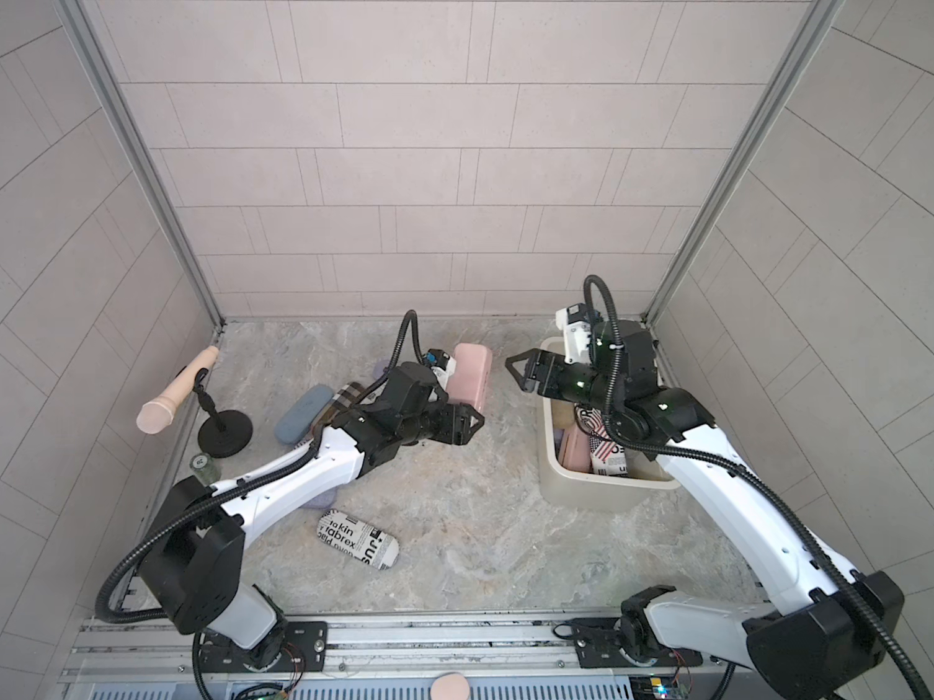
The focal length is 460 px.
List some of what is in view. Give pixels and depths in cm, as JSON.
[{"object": "green small object", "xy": [201, 464], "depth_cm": 87.5}, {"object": "black microphone stand", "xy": [223, 434], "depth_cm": 96.9}, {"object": "newspaper case front", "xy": [362, 540], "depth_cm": 82.2}]
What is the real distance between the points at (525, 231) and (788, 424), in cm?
63.4
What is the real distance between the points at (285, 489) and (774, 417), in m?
0.875
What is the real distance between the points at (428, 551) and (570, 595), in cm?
25.6
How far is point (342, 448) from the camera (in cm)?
56.0
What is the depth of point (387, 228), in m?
1.062
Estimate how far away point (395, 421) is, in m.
0.624
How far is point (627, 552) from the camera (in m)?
0.842
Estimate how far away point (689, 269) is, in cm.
110.2
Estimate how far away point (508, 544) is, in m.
0.853
